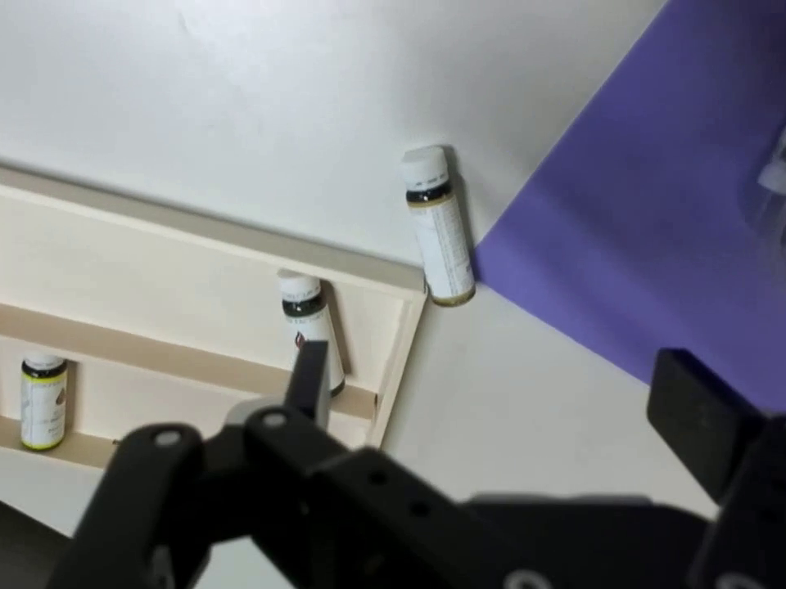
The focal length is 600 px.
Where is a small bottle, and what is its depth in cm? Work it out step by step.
Location: (423, 166)
Edges: (419, 149), (457, 305)
Apparent size = √((457 − 419)² + (305 − 149)²) = 161 px
Actual size ≈ 8.1 cm
Distance = focal length × actual size / apparent size = 600 × 8.1 / 161 = 30.2 cm
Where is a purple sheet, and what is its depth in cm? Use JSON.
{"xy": [620, 248], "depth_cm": 31.3}
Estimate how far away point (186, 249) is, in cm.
32.9
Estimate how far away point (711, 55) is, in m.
0.266
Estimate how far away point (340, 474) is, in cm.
9.2
